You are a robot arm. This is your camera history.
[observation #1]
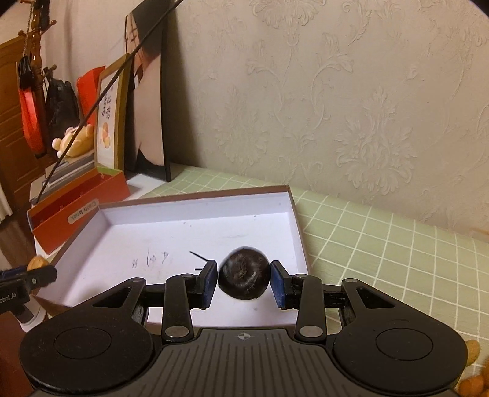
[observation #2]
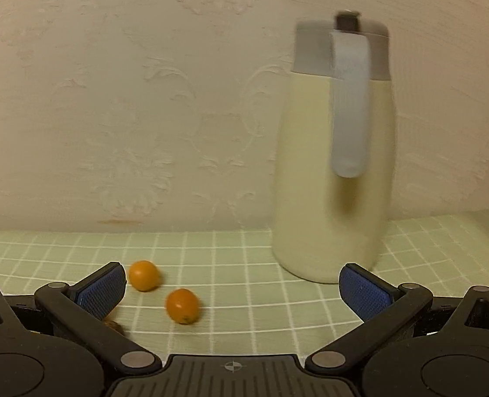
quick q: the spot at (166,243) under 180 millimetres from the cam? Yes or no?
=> No
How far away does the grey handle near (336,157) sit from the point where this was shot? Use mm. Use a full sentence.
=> The grey handle near (336,157) lies at roughly 232 millimetres from the camera.
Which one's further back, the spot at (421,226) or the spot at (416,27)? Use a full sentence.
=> Ranking the spot at (421,226) and the spot at (416,27) by depth, the farther comes out as the spot at (421,226).
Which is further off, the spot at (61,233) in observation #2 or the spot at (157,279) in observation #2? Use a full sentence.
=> Between the spot at (157,279) in observation #2 and the spot at (61,233) in observation #2, the one that lies farther from the camera is the spot at (61,233) in observation #2.
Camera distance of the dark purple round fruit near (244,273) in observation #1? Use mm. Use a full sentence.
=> The dark purple round fruit near (244,273) in observation #1 lies at roughly 121 millimetres from the camera.
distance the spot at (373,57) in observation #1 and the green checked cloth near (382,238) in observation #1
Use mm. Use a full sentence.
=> Measured in 3D, the distance from the spot at (373,57) in observation #1 to the green checked cloth near (382,238) in observation #1 is 250 millimetres.
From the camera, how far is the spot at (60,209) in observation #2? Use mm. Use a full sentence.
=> The z-distance from the camera to the spot at (60,209) in observation #2 is 437 millimetres.
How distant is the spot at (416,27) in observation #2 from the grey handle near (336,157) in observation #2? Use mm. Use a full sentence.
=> The actual distance between the grey handle near (336,157) in observation #2 and the spot at (416,27) in observation #2 is close to 293 millimetres.
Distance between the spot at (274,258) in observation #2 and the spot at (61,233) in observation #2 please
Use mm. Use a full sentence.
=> The actual distance between the spot at (274,258) in observation #2 and the spot at (61,233) in observation #2 is close to 303 millimetres.
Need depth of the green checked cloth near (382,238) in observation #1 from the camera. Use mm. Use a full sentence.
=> Seen from the camera, the green checked cloth near (382,238) in observation #1 lies at a depth of 260 millimetres.
